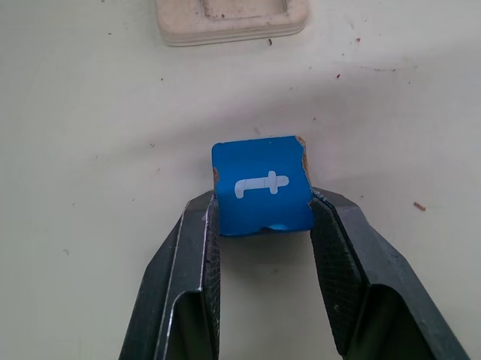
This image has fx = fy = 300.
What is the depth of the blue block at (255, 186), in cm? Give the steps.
Real span: about 3.0 cm
Opposite edges: (215, 191), (309, 181)
Span in pixels = sqrt((309 - 215)^2 + (191 - 181)^2) = 95 px
Depth = focal length * real span / span in pixels = 300 * 3.0 / 95 = 9.5 cm
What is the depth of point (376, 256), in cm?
6.3
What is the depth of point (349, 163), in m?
0.113
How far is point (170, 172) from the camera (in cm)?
11.1
